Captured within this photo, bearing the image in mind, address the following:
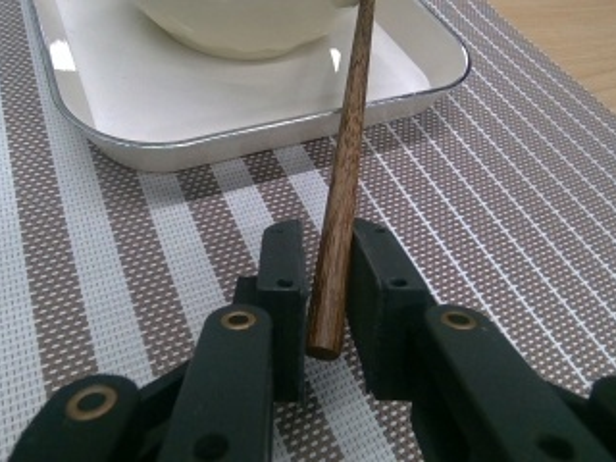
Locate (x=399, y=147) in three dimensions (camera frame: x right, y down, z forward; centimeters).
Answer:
(3.4, -3.1, 15.8)

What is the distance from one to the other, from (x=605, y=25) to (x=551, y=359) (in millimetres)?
230

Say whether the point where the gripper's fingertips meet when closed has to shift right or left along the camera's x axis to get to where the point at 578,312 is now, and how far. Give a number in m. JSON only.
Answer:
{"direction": "right", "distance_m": 0.080}

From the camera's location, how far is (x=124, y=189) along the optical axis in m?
0.123

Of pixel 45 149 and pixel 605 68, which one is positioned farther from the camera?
pixel 605 68

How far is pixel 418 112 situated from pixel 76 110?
4.77 inches

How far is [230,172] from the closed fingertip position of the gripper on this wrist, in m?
0.044

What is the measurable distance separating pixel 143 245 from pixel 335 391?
64 mm

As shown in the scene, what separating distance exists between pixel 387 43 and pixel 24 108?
0.150 meters

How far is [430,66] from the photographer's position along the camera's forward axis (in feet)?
0.591

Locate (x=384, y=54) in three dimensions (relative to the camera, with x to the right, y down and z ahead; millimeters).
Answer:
(33, -78, 186)

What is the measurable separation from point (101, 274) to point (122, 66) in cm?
8.4

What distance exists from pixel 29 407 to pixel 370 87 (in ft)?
0.507

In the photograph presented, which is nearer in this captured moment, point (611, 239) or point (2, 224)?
point (2, 224)

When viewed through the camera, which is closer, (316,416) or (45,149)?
(316,416)

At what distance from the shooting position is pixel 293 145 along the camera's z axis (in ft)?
0.480

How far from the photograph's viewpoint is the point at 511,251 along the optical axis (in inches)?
5.52

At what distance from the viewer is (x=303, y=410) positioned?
0.099m

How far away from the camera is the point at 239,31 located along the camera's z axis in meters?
0.140

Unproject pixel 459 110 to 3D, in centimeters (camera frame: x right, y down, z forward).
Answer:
(6.3, -5.0, 17.8)

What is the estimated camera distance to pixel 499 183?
0.517 feet

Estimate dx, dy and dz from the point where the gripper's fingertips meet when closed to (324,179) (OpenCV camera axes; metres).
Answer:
(0.003, -0.025, 0.027)

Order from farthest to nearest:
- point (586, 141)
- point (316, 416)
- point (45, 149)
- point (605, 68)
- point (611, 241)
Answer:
point (605, 68)
point (586, 141)
point (611, 241)
point (45, 149)
point (316, 416)

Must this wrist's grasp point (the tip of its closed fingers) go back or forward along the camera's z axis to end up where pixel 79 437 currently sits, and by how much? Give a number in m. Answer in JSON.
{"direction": "back", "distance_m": 0.065}

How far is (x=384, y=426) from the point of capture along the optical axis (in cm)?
10.1

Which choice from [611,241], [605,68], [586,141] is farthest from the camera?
[605,68]

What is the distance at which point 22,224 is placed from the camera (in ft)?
0.359
